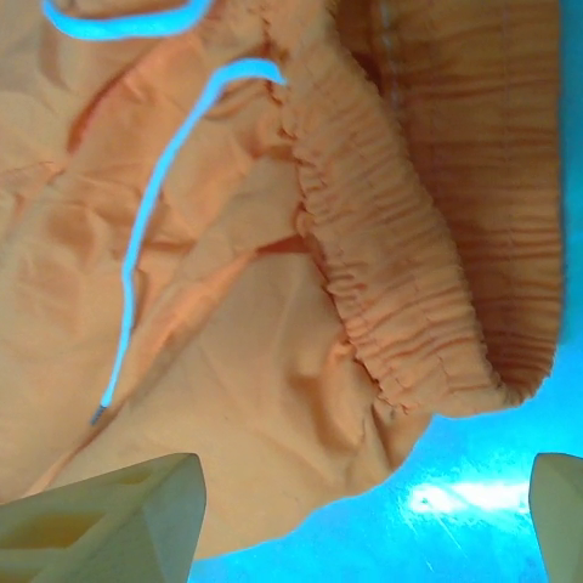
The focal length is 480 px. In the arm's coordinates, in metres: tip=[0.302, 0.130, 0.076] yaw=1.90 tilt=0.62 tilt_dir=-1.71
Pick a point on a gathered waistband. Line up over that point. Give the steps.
Gathered waistband: pixel (425, 279)
Where the gripper would land: (448, 406)
Offset right in the image ≈ -0.006 m
Offset up in the image ≈ 0.034 m
Image right, in the arm's axes = (cos(yaw), sin(yaw)) = (cos(1.90), sin(1.90)) = (-0.323, 0.946)
Image up, in the arm's axes = (-sin(yaw), cos(yaw)) = (-0.946, -0.323)
Move = offset right × image right + offset up × image up = -0.006 × (-0.323, 0.946) + 0.034 × (-0.946, -0.323) = (-0.030, -0.017) m
Target = tip + move = (0.302, 0.130) + (-0.030, -0.017) = (0.272, 0.113) m
Length of the move = √((-0.030)² + (-0.017)²) = 0.034 m
Already lined up (within 0.02 m)? 0.034 ≥ 0.02, so no
